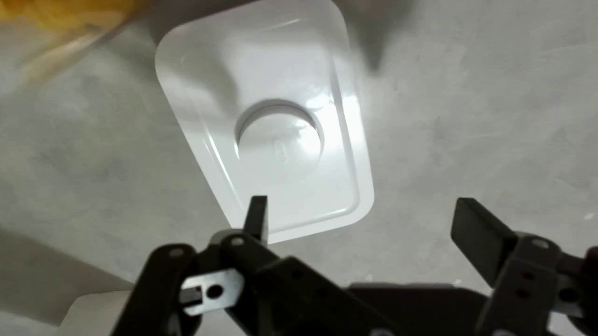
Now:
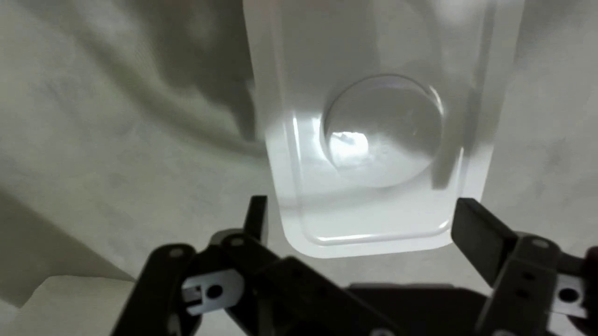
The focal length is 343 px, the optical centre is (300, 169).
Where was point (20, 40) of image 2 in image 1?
[16, 128]
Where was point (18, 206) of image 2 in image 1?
[41, 247]
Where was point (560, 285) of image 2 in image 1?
on the gripper
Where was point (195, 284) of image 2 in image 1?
on the gripper
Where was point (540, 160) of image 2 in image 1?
[427, 136]
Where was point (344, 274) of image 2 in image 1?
[305, 253]
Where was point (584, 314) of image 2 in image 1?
on the gripper
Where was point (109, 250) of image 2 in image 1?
[117, 268]
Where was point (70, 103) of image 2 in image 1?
[61, 164]
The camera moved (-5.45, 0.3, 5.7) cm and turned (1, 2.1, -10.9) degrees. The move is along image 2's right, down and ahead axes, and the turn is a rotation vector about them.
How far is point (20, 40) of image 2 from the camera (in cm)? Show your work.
Match in image 1: (16, 128)
Lens distortion: small
With the camera's turn undone = (16, 128) rotated by (-1, -2.1, 10.9) degrees = (8, 77)
Shift in y = 77 − 40 = 37 px
Pixels from centre = 77 − 169 = -92 px
Depth = (focal length × move down − pixels from centre × move ahead) ÷ shift = (343 × 0.3 − (-92) × 5.7) ÷ 37 = (102.9 − (-524.4)) ÷ 37 = 627.3 ÷ 37 = 17.0 cm
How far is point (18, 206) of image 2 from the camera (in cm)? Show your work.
Match in image 1: (41, 247)
Lens distortion: small
With the camera's turn undone = (41, 247) rotated by (-1, -2.1, 10.9) degrees = (9, 202)
Shift in x = 9 − 18 = -9 px, too small to triangulate
Depth ≈ 22.8 cm
